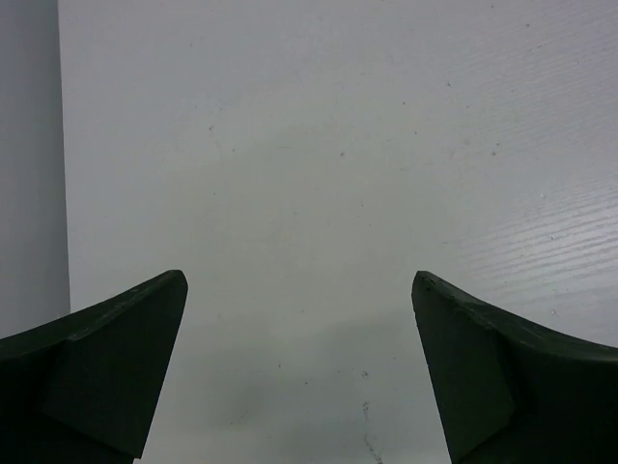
pixel column 541, row 306 camera range:
21.3 cm
pixel column 326, row 347 to pixel column 132, row 390 straight line:
16.5 cm
distance between pixel column 541, row 306 and pixel column 309, row 232:
15.3 cm
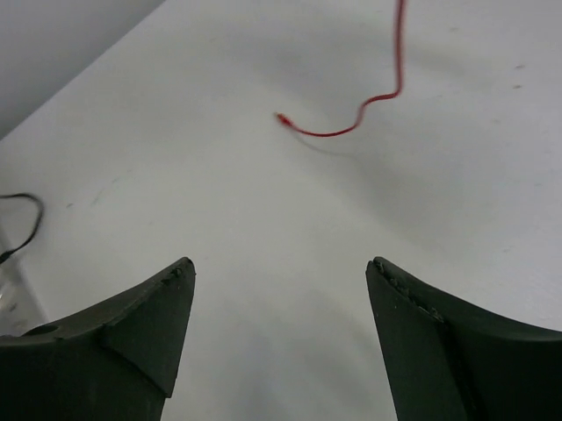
pixel column 306, row 192 camera range:
33.3 cm
pixel column 255, row 85 to pixel column 329, row 368 straight line:
33.0 cm
distance between pixel column 307, row 117 and pixel column 295, row 380:
26.2 cm
